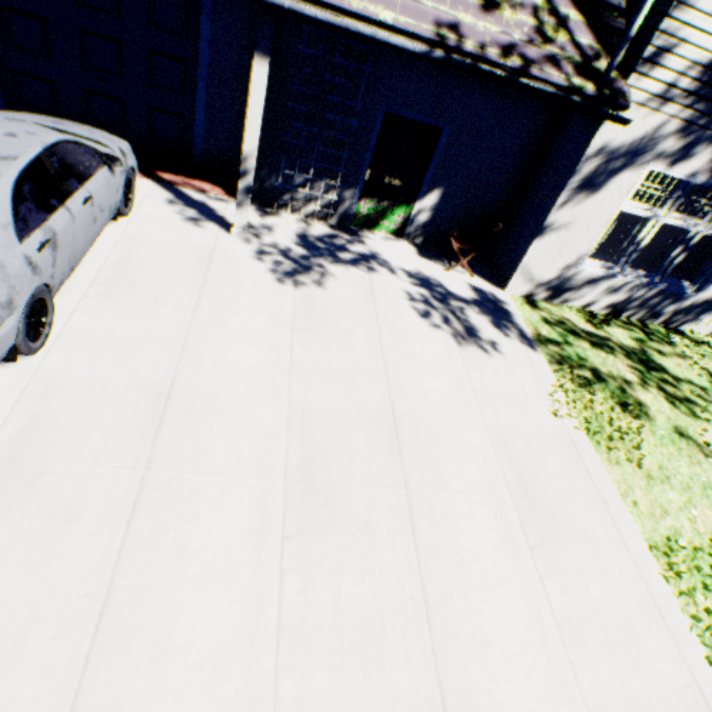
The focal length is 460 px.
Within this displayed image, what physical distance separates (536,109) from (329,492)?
23.2ft

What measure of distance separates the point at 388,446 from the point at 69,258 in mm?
4082

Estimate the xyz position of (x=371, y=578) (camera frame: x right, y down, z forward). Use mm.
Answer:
(138, 1919, 4058)

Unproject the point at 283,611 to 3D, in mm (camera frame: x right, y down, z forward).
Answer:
(-558, 1990, 3697)

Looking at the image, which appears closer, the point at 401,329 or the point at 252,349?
the point at 252,349

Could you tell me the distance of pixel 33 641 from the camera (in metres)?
3.18

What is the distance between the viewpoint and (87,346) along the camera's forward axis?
16.5 ft

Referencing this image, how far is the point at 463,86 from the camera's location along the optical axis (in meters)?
7.18

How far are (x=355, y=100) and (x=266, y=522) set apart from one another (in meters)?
6.44

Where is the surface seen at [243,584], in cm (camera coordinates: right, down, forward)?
(-89, 181, 376)

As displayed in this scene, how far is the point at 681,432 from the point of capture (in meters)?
6.90

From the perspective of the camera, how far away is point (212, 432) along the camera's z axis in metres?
4.67

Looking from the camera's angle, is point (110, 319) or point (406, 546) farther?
point (110, 319)

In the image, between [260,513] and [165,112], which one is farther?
[165,112]

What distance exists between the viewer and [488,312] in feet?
25.8

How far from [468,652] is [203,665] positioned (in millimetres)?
2066

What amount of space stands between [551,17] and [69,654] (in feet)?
27.9

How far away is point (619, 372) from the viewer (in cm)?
766

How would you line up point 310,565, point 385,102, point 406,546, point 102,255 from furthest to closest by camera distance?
point 385,102
point 102,255
point 406,546
point 310,565

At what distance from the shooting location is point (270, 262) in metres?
7.15

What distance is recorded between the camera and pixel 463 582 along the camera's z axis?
4.25m

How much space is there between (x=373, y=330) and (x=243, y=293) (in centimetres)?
190

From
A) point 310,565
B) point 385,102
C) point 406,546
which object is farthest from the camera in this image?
point 385,102
